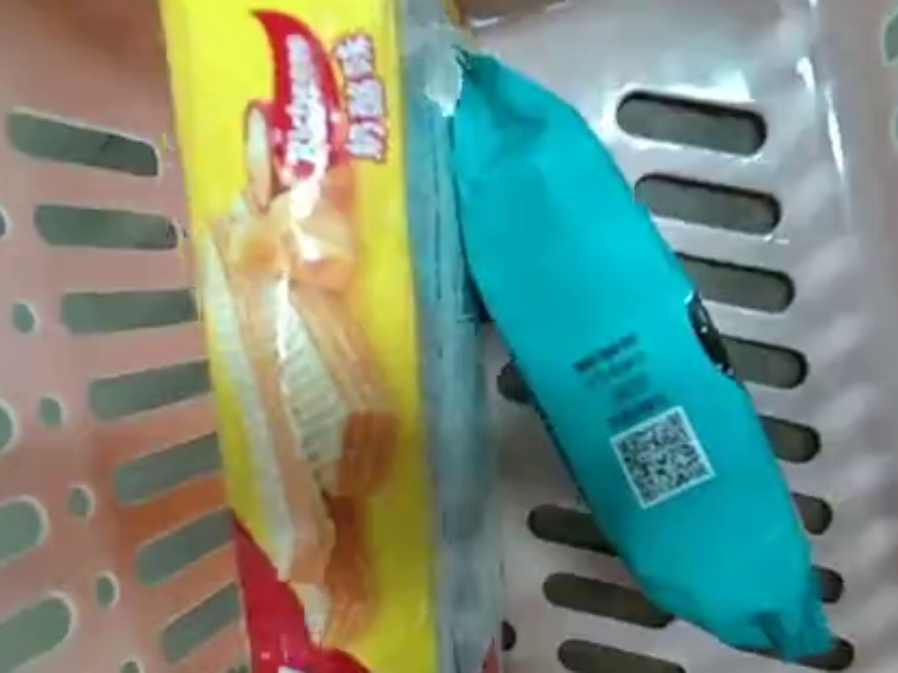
<question>Could you figure out which of the small teal packet at (640, 413) and the long yellow wafer packet at (327, 467) is farther away?</question>
<answer>the small teal packet</answer>
<question>Determine whether the small teal packet at (640, 413) is wider than 1 inch. True or false?</question>
<answer>true</answer>
<question>Measure longest side of the small teal packet at (640, 413). Measure in inches. No need to be exact.</question>
<answer>5 inches</answer>
